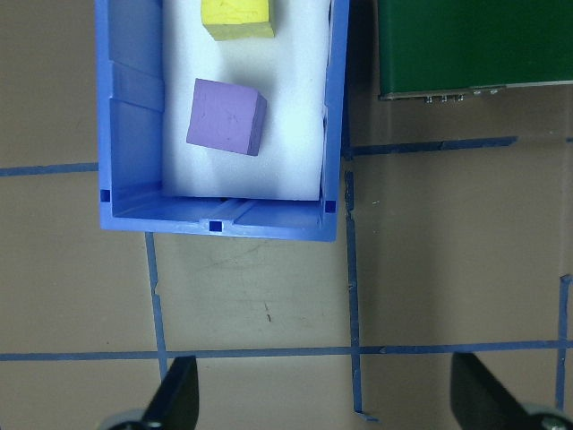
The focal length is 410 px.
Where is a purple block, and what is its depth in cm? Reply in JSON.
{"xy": [226, 116], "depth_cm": 37.8}
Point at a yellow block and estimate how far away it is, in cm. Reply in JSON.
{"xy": [236, 18], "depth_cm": 36.8}
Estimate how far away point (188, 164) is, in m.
0.447
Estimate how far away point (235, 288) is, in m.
0.501
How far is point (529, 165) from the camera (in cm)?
45.0
